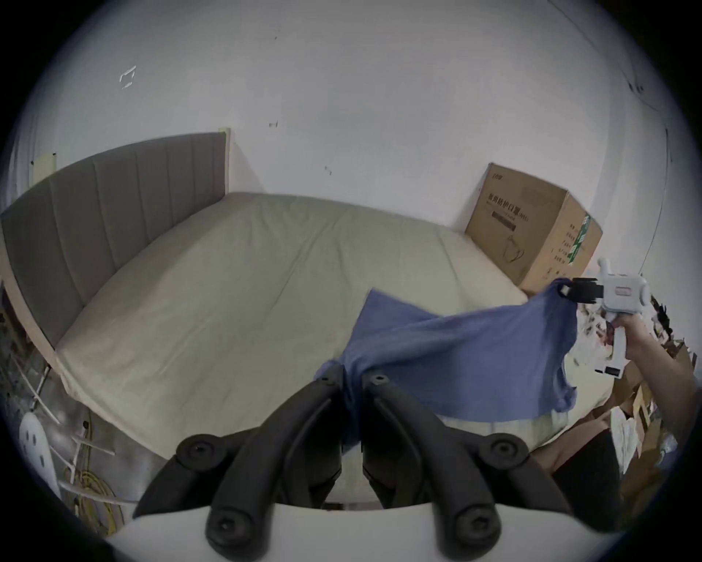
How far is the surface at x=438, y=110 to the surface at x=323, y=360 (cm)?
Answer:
About 125.9 cm
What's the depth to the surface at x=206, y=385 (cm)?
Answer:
About 24.8 cm
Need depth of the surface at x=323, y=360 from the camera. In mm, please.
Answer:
About 338 mm
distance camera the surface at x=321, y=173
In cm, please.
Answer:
About 102.3 cm
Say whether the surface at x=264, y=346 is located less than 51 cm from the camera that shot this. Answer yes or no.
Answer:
Yes
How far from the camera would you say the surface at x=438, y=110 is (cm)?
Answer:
About 80.1 cm
